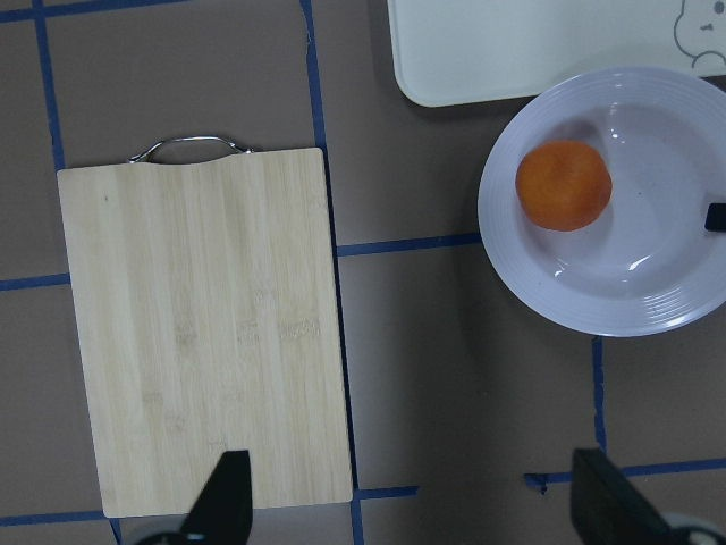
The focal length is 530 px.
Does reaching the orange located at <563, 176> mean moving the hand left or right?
right
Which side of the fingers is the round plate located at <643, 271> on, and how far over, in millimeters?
right 236
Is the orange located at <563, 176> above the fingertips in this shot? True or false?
True
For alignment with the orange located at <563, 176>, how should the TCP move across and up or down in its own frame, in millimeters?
right 142 / up 105
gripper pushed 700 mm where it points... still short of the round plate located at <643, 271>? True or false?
False
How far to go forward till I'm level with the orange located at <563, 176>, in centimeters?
27.2
